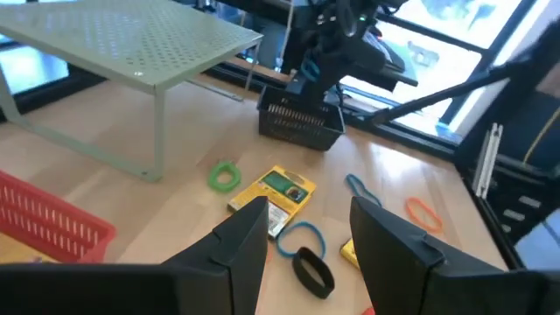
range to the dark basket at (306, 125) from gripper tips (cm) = 37
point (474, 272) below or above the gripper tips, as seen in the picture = below
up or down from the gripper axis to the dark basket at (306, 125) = down
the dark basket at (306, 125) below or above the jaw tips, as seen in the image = above
